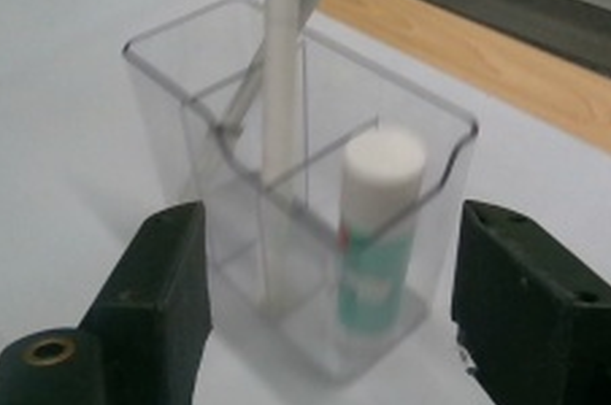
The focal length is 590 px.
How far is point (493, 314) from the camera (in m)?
0.088
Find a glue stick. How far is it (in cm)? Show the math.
Location: (382, 166)
Opposite edges: (357, 334), (389, 129)
Size in the image = √((389 - 357)² + (334 - 129)²) = 207 px
Real size ≈ 7.6 cm
Distance from the camera = focal length · real size / size in the image = 590 · 7.6 / 207 = 21.7 cm
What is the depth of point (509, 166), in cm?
31.6
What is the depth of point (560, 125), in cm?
36.9
